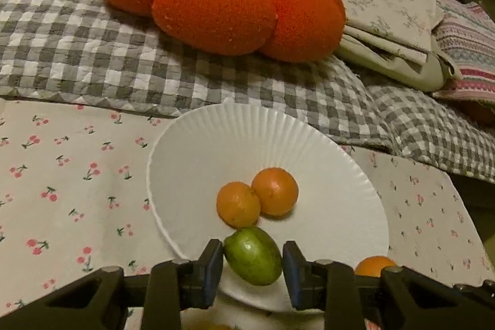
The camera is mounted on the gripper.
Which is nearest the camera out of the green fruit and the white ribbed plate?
green fruit
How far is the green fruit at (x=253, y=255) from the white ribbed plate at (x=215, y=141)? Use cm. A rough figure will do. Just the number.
16
